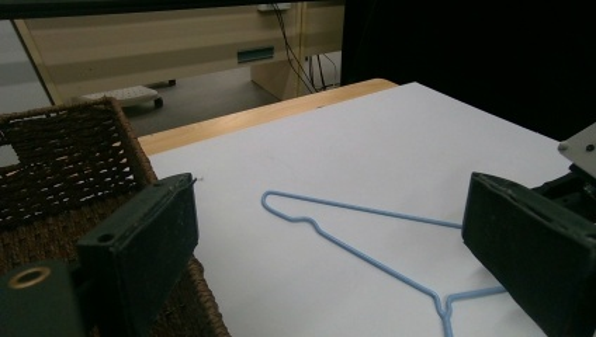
What is the distance between the camera and the brown wicker basket seen at (x=62, y=162)? -> About 313 mm
the camera and point (x=231, y=65) less than 4000 mm apart? -> Yes
Is point (x=96, y=124) more than 170 mm from where the picture was taken? -> Yes
What's the length of the vector from point (x=96, y=124) to point (x=318, y=159)? -> About 274 mm
What's the depth to point (x=146, y=294)? -> About 68 mm
Need depth of point (x=436, y=141) from the camera. -> About 499 mm
Between point (x=250, y=16) and point (x=318, y=159), what's closest to the camera? -> Point (x=318, y=159)
